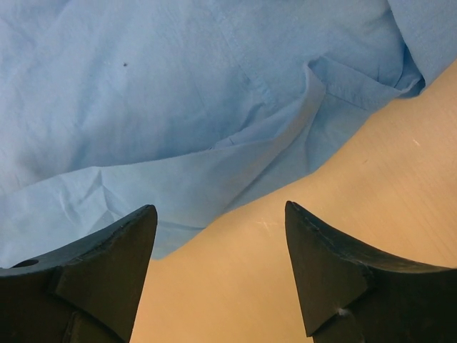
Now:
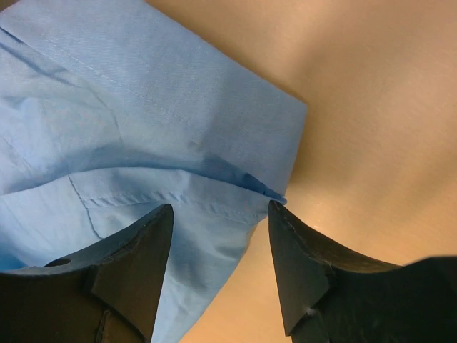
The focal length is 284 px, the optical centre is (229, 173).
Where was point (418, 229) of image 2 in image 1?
out of view
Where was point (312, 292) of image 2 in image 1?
on the gripper
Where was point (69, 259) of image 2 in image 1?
on the gripper
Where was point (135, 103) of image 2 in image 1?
out of view
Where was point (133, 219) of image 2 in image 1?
[286, 68]
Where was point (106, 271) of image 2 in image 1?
on the gripper
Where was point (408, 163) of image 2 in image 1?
out of view
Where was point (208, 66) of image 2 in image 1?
out of view
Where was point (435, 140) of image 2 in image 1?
out of view
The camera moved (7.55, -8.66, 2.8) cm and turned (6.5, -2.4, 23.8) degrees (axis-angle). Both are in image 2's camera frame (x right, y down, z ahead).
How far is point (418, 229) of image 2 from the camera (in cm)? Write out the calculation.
Same point in image 1: out of view, so can't triangulate
Estimated depth ≈ 15.4 cm
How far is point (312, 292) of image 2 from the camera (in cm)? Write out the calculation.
Same point in image 1: it moves with the camera, so can't triangulate
Estimated depth ≈ 7.5 cm
